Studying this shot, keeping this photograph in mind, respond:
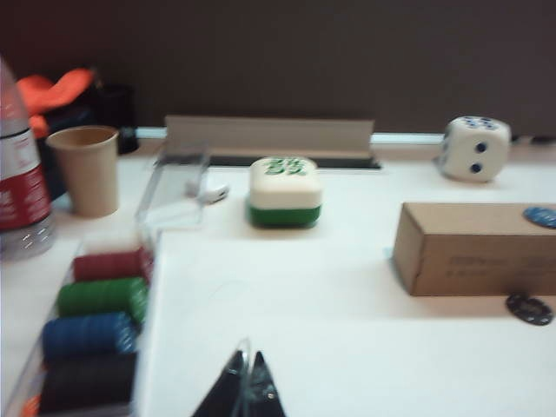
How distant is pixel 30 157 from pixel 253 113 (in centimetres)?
41.4

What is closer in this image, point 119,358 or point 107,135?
point 119,358

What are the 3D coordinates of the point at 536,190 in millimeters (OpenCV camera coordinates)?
(379, -28, 599)

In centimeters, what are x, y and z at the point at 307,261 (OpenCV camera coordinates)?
(2.4, 5.5, 42.1)

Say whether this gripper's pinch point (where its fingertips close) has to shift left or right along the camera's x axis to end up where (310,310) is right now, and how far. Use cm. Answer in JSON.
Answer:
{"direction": "right", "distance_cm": 3.2}

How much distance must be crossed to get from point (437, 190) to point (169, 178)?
402 millimetres

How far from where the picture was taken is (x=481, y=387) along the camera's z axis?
28.7 cm

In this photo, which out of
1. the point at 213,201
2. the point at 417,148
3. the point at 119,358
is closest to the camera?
the point at 119,358

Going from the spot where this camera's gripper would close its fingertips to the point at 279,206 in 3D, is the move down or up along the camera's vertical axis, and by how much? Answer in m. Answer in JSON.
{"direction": "up", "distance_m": 0.042}

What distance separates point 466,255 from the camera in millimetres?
357

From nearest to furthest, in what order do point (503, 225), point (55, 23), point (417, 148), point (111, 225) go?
1. point (503, 225)
2. point (111, 225)
3. point (55, 23)
4. point (417, 148)

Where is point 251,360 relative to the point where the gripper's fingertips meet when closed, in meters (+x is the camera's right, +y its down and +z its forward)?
(-0.017, 0.078, 0.209)

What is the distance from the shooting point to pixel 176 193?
0.557m

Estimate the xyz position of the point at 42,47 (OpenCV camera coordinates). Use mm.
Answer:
(-405, -270, 658)

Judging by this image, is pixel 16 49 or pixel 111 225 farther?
pixel 16 49

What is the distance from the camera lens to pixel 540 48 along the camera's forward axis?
692 mm

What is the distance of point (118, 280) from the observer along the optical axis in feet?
1.044

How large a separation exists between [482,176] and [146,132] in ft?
1.920

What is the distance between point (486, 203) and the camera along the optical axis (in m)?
0.402

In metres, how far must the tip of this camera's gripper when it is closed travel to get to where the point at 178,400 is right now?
0.211

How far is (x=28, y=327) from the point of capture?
1.077 ft

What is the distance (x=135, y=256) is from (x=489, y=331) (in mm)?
313

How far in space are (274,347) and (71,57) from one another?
2.027 feet

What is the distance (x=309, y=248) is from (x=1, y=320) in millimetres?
293

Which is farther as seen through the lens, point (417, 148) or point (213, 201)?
point (417, 148)

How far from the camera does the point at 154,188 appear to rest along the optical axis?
0.564m

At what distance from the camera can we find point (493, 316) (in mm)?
353
